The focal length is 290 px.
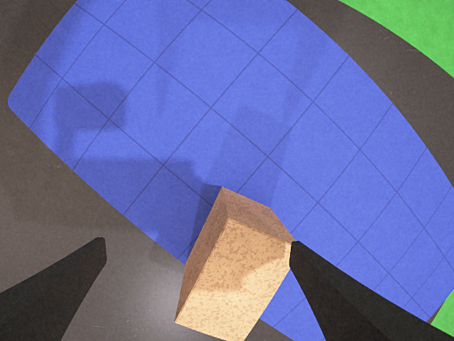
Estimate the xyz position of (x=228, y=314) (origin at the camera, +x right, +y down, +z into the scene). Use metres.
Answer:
(0.002, 0.079, 0.144)

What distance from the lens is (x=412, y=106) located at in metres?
0.224

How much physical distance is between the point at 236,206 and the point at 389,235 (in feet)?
0.546

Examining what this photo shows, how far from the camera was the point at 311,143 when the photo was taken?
0.728ft

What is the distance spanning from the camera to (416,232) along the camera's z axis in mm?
239

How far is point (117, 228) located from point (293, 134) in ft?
0.531

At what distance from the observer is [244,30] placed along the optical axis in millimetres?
208

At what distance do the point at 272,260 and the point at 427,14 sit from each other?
1.499 m

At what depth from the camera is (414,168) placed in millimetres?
230

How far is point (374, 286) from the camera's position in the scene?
0.243 meters

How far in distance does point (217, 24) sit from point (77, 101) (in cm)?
12.8

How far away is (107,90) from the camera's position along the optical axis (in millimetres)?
208

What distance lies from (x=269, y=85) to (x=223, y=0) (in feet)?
0.260

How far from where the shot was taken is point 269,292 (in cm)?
14.4

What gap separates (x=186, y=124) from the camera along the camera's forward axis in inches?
8.46

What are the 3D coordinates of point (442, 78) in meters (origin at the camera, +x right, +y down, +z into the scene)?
(0.217, -0.090, 0.223)

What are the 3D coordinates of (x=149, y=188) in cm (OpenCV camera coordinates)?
(-6.0, 1.4, 21.9)
